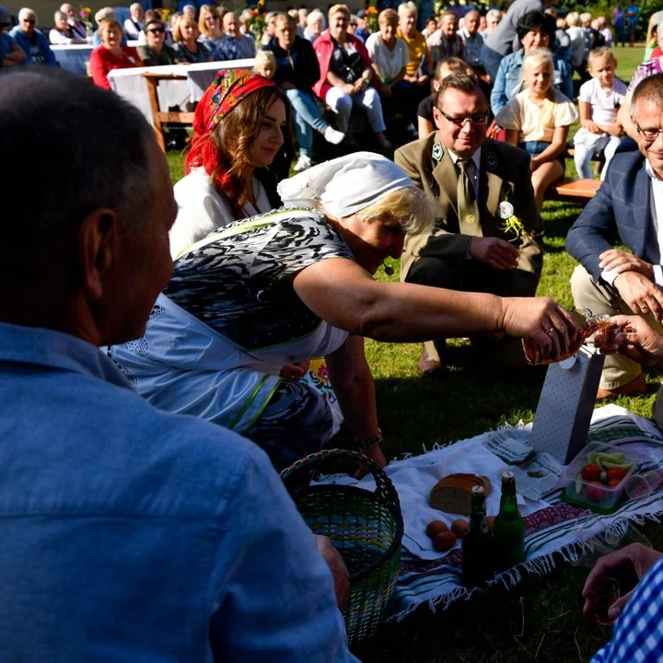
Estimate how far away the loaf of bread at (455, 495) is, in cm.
380.9
